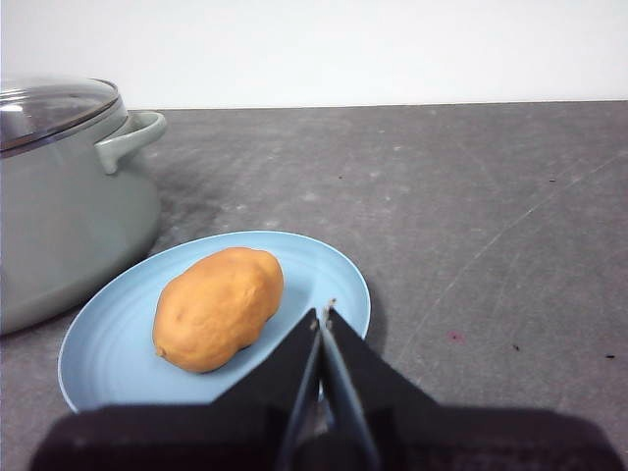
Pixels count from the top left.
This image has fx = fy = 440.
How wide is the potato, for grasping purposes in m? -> 0.06 m
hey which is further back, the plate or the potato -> the plate
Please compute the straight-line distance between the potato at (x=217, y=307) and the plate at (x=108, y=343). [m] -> 0.10 m
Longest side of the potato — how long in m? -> 0.09 m
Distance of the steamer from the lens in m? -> 0.30 m
